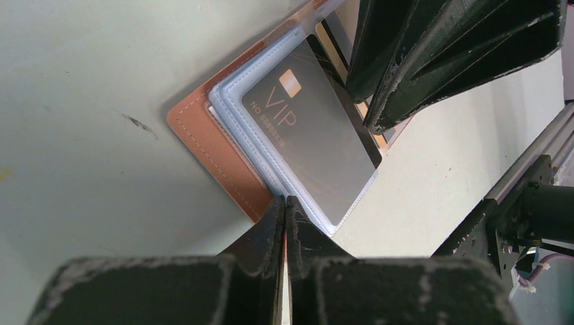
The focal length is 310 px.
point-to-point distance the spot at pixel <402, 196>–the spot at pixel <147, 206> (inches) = 6.8
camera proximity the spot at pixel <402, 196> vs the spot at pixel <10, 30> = spot at pixel <10, 30>
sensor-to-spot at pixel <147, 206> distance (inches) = 4.7
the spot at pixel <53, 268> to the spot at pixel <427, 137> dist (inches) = 9.5
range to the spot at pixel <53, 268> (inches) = 4.0
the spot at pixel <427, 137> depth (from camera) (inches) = 9.5
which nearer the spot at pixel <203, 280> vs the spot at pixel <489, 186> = spot at pixel <203, 280>
